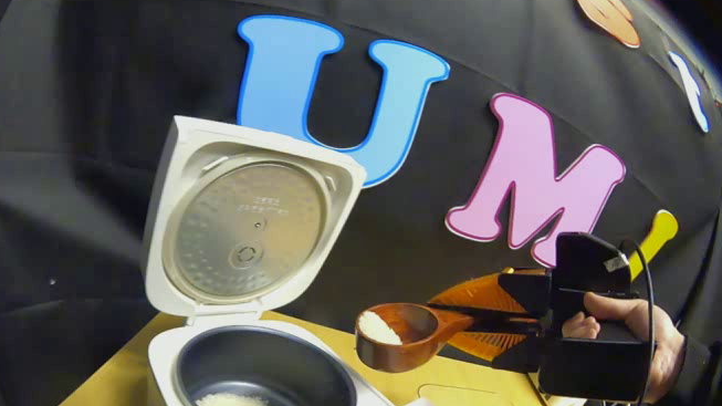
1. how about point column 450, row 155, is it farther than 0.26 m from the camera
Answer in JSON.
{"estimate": true}
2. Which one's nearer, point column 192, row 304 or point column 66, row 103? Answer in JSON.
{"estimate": "point column 192, row 304"}
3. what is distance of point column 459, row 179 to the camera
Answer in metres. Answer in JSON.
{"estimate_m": 0.602}
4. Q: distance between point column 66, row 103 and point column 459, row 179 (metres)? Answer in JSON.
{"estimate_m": 0.720}
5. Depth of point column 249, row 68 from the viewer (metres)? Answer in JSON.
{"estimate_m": 0.515}
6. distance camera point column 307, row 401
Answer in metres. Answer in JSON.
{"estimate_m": 0.388}
